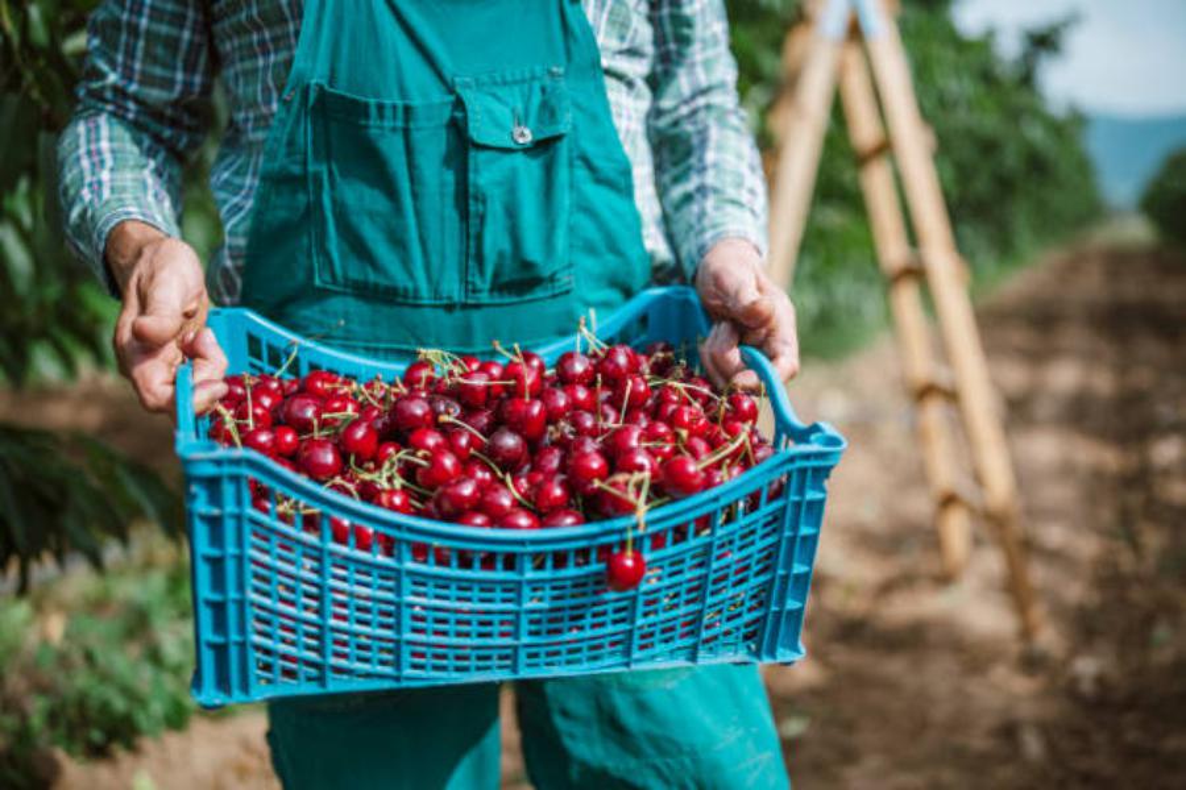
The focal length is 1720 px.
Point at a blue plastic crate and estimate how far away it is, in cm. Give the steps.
Position in the image: (488, 573)
Opposite edges: (193, 568), (815, 547)
Apparent span = √((815 − 193)² + (568 − 547)²) = 622 px
Real span ≈ 45.8 cm
Depth = focal length × real span / apparent span = 1720 × 45.8 / 622 = 126.6 cm
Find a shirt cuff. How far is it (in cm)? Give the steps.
Position in the image: (106, 231)
Opposite edges: (90, 265), (150, 210)
Apparent span = √((150 − 90)² + (265 − 210)²) = 81 px
Real span ≈ 7.1 cm
Depth = focal length × real span / apparent span = 1720 × 7.1 / 81 = 150.8 cm
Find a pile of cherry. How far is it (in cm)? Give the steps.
Position in the image: (502, 440)
Opposite edges: (210, 432), (771, 448)
Apparent span = √((771 − 210)² + (448 − 432)²) = 561 px
Real span ≈ 44.7 cm
Depth = focal length × real span / apparent span = 1720 × 44.7 / 561 = 137.0 cm
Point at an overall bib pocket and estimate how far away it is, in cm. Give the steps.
Position in the image: (518, 186)
Opposite edges: (518, 73), (518, 299)
Apparent span = 299 − 73 = 226 px
Real span ≈ 19.9 cm
Depth = focal length × real span / apparent span = 1720 × 19.9 / 226 = 151.5 cm
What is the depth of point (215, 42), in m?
1.532
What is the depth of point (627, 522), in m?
1.233
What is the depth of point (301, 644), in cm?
124.6
